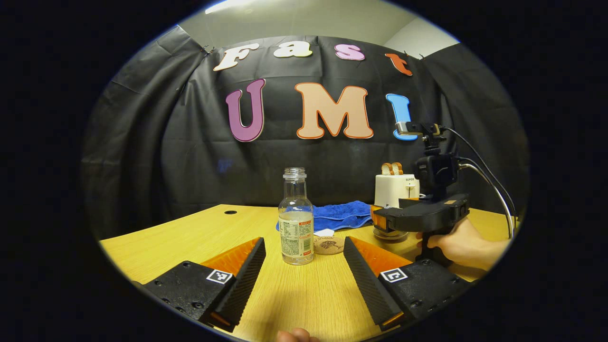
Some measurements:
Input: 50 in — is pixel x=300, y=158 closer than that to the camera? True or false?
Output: True
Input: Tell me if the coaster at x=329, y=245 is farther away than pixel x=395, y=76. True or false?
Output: False
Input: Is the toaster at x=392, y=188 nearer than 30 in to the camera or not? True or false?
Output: True
